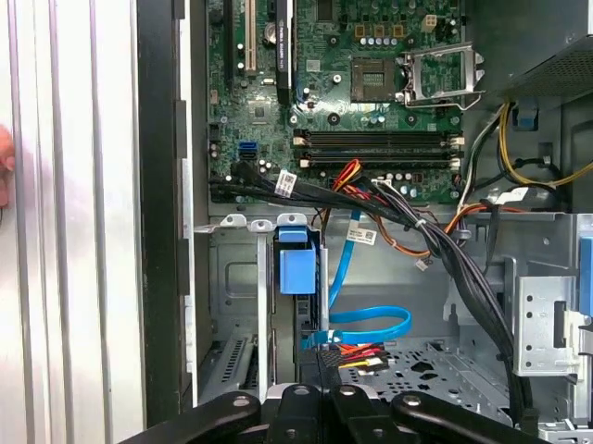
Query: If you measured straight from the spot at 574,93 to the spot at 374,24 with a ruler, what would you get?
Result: 18.8 centimetres
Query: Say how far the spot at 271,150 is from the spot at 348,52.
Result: 12.0 centimetres
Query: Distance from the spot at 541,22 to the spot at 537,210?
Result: 16.5 centimetres
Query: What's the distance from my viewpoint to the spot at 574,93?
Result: 31.9 centimetres
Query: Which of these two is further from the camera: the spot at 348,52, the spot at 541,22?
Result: the spot at 348,52
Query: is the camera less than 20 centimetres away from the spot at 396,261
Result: no
